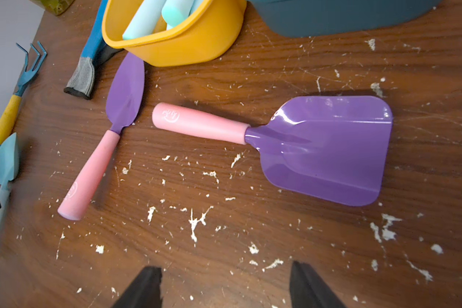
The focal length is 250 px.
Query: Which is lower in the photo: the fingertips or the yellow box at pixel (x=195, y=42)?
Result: the fingertips
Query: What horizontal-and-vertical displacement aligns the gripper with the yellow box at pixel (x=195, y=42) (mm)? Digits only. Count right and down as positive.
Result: (-23, -60)
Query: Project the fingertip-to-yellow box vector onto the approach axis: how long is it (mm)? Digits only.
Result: 187
